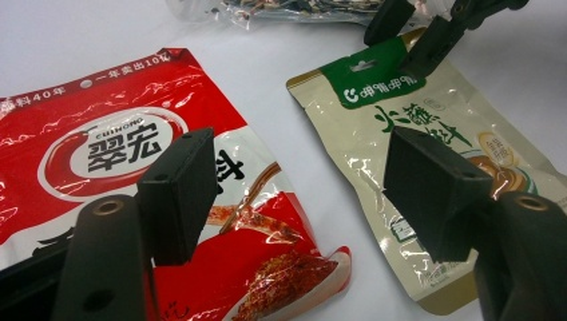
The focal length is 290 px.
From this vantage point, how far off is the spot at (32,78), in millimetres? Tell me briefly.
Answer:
Looking through the camera, the spot at (32,78) is about 214 millimetres away.
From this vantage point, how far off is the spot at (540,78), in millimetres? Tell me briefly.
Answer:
Looking through the camera, the spot at (540,78) is about 241 millimetres away.
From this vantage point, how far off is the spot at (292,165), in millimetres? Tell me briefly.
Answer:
Looking through the camera, the spot at (292,165) is about 184 millimetres away.
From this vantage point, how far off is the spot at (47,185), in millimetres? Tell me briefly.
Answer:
Looking through the camera, the spot at (47,185) is about 161 millimetres away.
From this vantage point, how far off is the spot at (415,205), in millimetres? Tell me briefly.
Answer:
Looking through the camera, the spot at (415,205) is about 90 millimetres away.
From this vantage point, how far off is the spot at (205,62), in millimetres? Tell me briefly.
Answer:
Looking through the camera, the spot at (205,62) is about 233 millimetres away.
